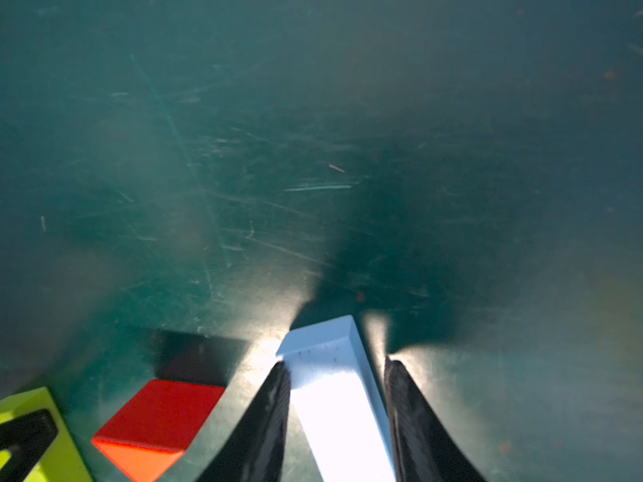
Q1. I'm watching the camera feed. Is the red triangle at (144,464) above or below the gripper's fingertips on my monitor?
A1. Below

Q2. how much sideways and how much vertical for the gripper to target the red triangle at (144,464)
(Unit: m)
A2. Left 0.072 m, down 0.025 m

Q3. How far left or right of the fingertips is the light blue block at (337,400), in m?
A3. Left 0.003 m

